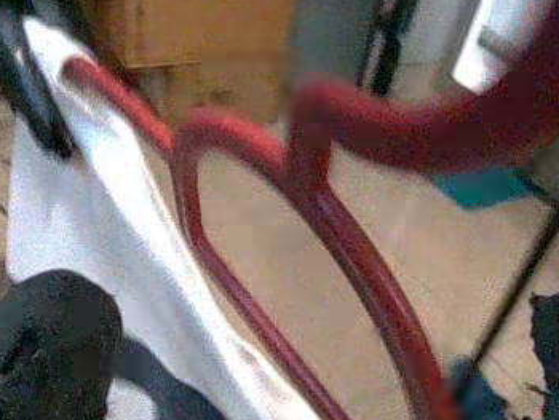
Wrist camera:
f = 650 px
What is the Euclidean distance between the point at (379, 267) and the point at (63, 297)? [m] A rough figure will do.
0.08
ok so the point at (63, 297) and the point at (58, 136), which one is further away from the camera in this shot
point at (58, 136)
In terms of distance from the camera, by what margin does the point at (379, 267) exceed the point at (42, 329)? [m] A rough figure will do.
0.07
Tell me the distance from the viewpoint to the point at (50, 388). [m] A rough figure will do.
0.07
What is the Euclidean distance between the point at (42, 329) and the point at (58, 136)? [m] A rough figure will do.
0.18
